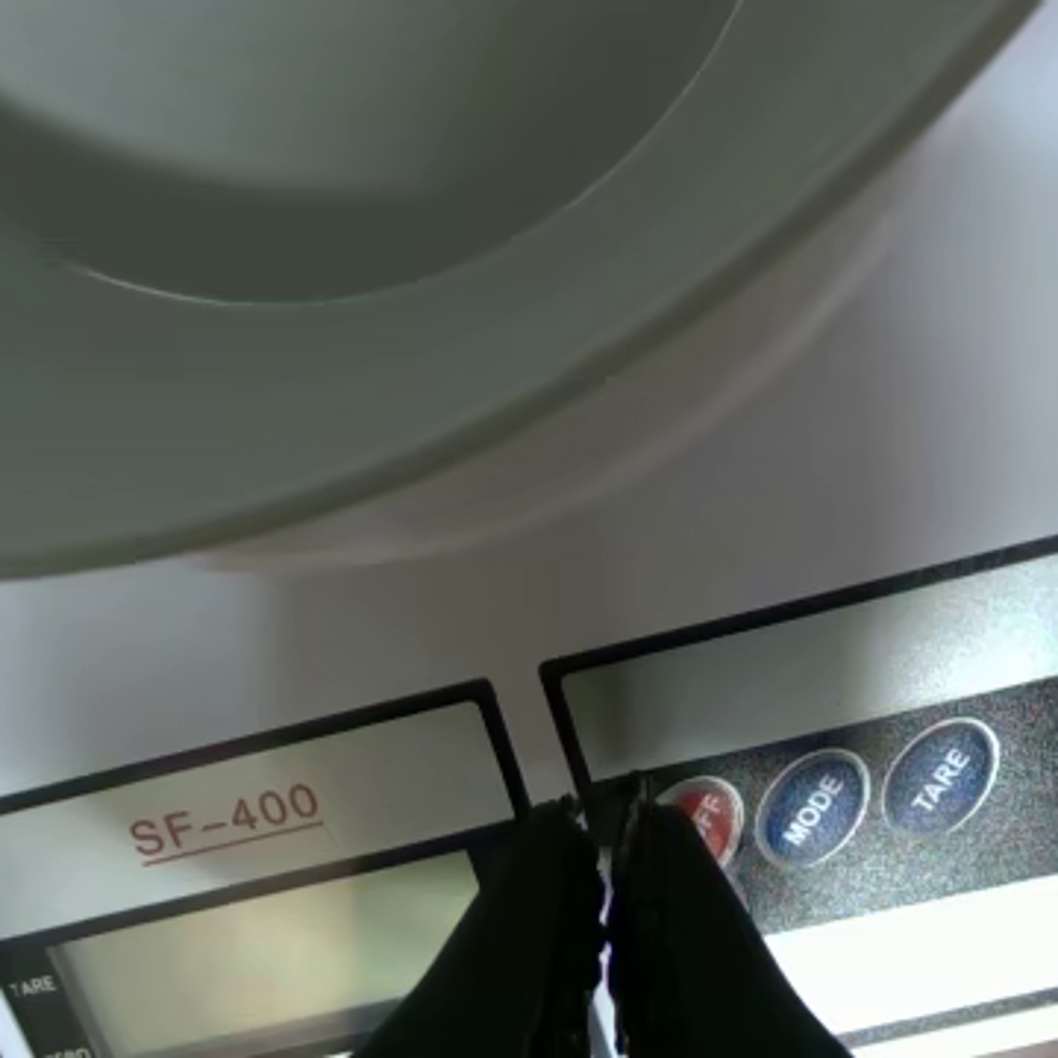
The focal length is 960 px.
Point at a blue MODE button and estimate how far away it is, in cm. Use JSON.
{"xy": [812, 812], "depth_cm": 10.7}
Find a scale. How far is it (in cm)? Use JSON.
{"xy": [824, 586], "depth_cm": 10.1}
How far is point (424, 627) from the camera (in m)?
0.103
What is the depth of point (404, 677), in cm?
10.4
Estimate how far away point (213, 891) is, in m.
0.110
